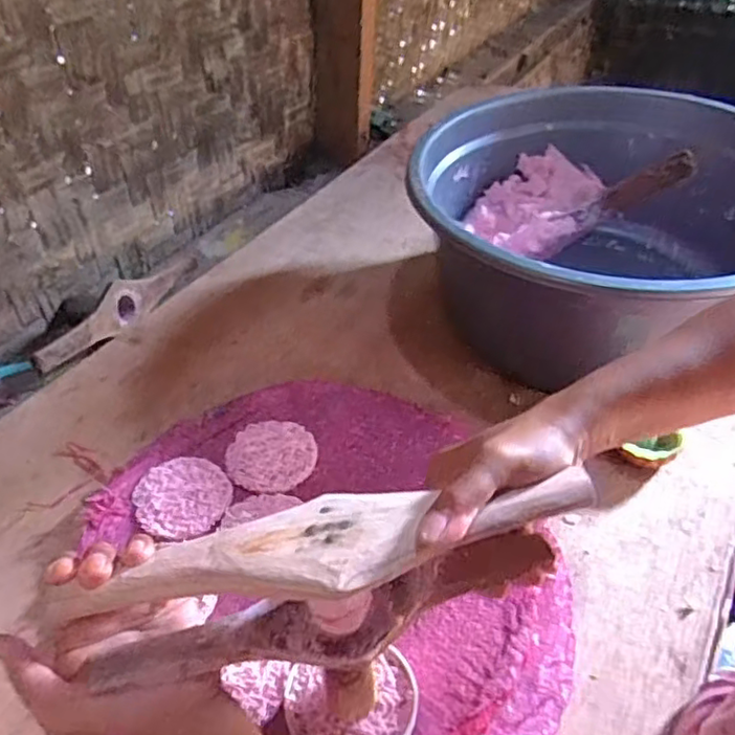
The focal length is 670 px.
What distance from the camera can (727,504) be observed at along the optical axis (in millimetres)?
589

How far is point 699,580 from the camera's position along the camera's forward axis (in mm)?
536

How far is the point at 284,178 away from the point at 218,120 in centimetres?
18.8

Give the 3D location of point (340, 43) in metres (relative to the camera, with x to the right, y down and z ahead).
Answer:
(-0.047, -0.563, 1.152)

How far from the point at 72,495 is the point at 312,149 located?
834 mm

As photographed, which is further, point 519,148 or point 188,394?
point 519,148

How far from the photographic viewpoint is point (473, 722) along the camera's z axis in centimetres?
44.7

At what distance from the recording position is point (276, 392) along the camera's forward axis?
26.22 inches

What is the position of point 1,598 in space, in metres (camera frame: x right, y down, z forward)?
(-0.286, 0.180, 0.520)

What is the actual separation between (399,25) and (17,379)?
1.022 metres

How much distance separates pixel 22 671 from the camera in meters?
0.365

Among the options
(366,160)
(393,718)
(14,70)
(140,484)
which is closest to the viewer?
(393,718)

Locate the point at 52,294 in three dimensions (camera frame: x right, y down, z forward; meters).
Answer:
(-0.417, -0.096, 0.876)

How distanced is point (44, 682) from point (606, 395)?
0.356m

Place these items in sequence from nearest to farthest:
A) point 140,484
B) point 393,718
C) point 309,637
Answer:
point 309,637
point 393,718
point 140,484

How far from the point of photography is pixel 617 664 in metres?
0.487

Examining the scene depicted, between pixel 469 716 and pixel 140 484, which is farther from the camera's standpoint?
pixel 140 484

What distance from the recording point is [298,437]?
0.626 metres

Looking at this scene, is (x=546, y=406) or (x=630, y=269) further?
(x=630, y=269)

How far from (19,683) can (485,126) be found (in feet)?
2.450

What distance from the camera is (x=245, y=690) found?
452mm

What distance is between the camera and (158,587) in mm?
341

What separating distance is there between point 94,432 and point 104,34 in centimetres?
49.7
